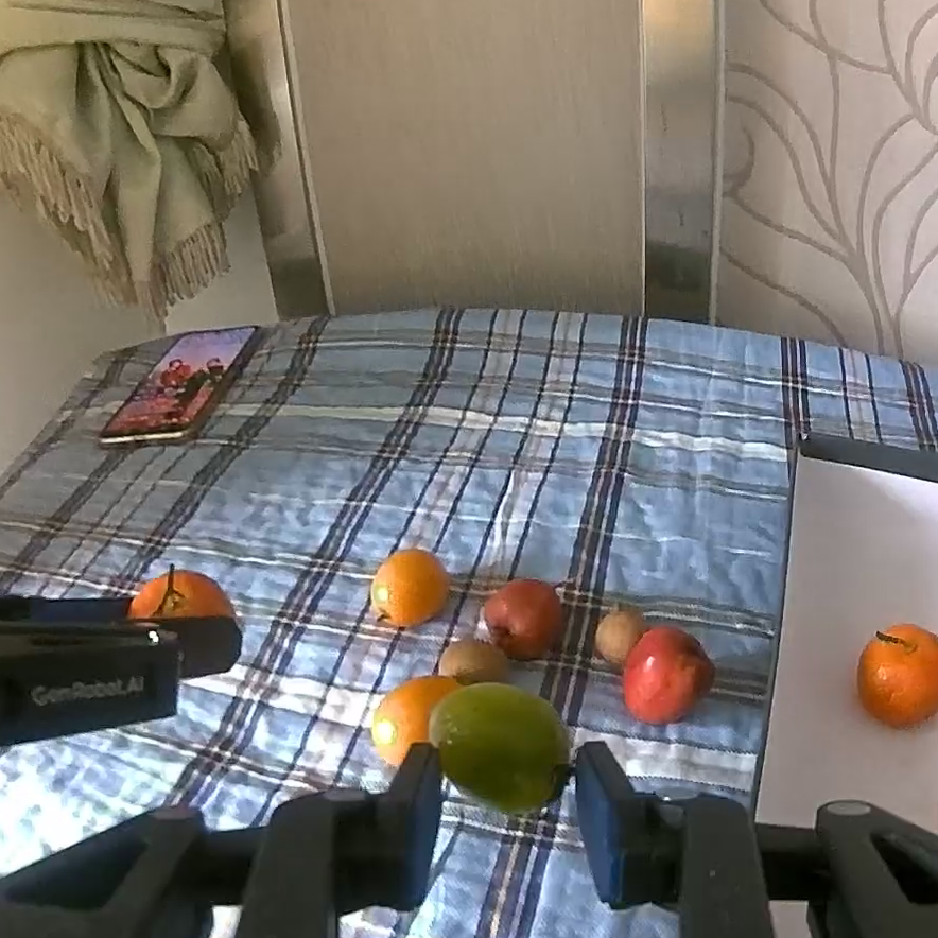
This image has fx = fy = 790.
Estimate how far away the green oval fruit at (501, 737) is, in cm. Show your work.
Real size ~ 2.3 cm
Edges: (476, 801), (520, 690)
Size in pixels = sqrt((520 - 476)**2 + (801 - 690)**2) = 119 px
Depth = focal length * real size / size in pixels = 790 * 2.3 / 119 = 15.3 cm
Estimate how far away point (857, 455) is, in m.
0.359
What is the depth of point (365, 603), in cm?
35.2
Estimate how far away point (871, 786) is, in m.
0.253
